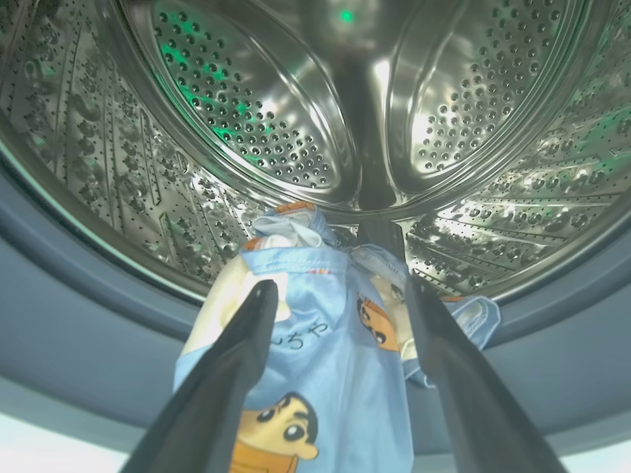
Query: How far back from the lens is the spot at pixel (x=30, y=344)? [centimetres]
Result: about 13.3 centimetres
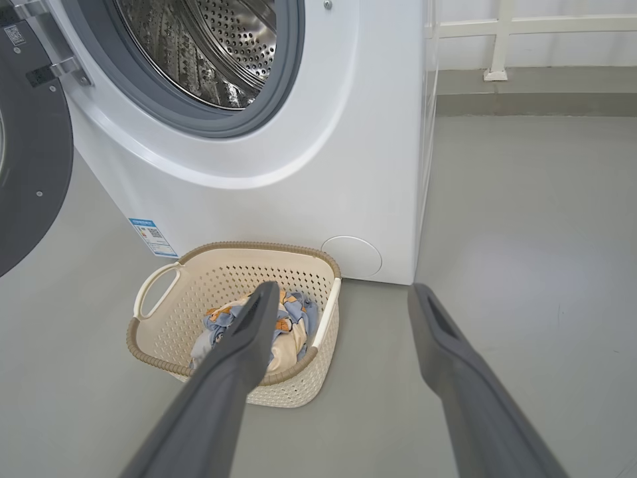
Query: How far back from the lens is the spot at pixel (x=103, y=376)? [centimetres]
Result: about 55.5 centimetres
